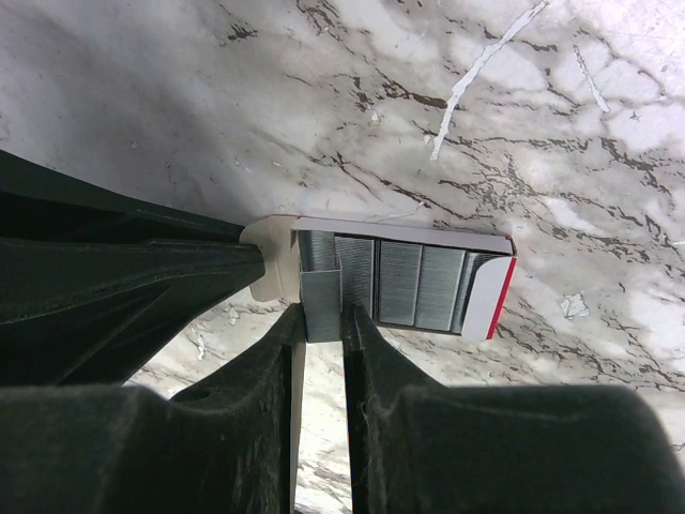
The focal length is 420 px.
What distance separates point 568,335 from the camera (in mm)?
149

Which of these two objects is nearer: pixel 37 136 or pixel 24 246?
pixel 24 246

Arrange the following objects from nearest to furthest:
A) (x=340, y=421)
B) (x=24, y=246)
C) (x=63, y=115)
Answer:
1. (x=24, y=246)
2. (x=63, y=115)
3. (x=340, y=421)

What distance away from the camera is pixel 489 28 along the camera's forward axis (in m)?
0.09

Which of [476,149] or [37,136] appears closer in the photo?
[476,149]

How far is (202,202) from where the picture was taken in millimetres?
143

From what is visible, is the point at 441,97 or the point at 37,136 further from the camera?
the point at 37,136

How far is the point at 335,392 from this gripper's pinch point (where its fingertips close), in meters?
0.07

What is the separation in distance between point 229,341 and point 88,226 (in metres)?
0.10

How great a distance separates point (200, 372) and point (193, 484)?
186 mm

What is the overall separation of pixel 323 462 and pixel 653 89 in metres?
0.24

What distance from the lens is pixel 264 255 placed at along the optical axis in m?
0.15

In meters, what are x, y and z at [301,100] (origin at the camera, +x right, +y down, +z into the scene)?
(-0.012, -0.043, 0.113)

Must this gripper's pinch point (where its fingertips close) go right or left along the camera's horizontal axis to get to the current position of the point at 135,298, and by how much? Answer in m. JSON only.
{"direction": "left", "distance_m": 0.047}

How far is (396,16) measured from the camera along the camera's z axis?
0.315 ft

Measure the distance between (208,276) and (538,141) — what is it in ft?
0.32

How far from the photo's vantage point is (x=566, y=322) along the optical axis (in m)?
0.14

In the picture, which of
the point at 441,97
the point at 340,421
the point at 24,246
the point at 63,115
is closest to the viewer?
the point at 24,246

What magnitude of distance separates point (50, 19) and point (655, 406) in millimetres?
241

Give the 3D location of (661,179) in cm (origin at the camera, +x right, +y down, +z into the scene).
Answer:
(8.2, -2.1, 10.8)

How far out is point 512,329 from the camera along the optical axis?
0.15 metres

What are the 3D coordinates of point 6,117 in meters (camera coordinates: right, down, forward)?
(-0.110, -0.046, 0.136)

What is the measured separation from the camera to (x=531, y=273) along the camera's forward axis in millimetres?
135

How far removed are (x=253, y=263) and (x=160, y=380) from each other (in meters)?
0.14

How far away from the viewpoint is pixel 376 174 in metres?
0.12

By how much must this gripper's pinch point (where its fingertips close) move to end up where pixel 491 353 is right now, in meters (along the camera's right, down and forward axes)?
(0.064, 0.019, 0.014)

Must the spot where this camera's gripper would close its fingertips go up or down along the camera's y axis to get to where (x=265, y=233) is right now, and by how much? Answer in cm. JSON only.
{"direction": "up", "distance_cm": 2.7}
